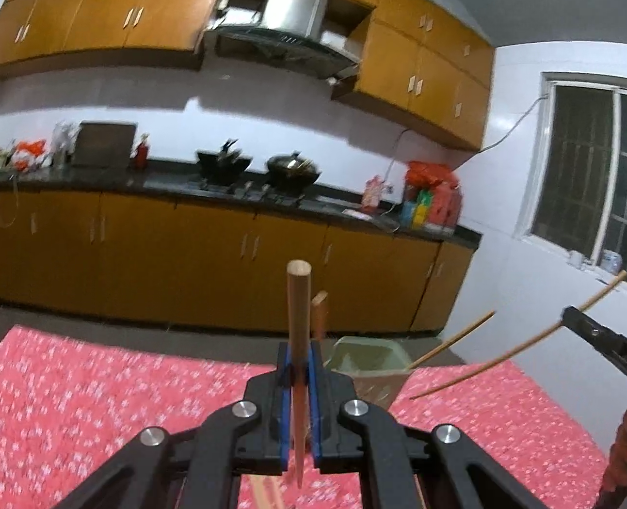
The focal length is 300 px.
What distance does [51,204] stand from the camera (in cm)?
98.0

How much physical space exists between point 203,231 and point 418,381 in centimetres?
110.5

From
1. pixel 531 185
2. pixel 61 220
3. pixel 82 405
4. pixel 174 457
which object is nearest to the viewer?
pixel 174 457

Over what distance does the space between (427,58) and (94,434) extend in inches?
88.02

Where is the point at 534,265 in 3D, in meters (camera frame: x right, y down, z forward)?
(1.351, 0.036, 1.457)

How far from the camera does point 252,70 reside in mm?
1600

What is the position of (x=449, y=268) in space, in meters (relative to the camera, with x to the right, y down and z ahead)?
(0.923, 0.080, 1.871)

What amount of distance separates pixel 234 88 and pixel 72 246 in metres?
1.297

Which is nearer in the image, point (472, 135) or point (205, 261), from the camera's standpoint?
point (205, 261)

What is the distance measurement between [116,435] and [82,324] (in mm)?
1372

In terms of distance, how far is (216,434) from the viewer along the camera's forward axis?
0.057 metres

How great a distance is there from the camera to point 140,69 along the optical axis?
4.451 ft

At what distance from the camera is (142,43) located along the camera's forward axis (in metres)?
1.043

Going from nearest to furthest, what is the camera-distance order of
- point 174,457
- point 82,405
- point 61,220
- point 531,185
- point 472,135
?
point 174,457
point 82,405
point 61,220
point 531,185
point 472,135

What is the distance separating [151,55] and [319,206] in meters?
1.301

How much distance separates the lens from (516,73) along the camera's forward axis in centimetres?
151.4

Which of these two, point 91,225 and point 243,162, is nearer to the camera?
point 91,225

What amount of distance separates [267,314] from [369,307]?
620 millimetres

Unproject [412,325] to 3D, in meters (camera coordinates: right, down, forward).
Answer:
(0.692, 0.477, 1.943)

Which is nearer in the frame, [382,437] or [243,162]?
[382,437]

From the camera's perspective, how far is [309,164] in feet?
5.172

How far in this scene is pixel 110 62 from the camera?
119.0cm

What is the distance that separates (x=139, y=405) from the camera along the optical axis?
0.308 meters
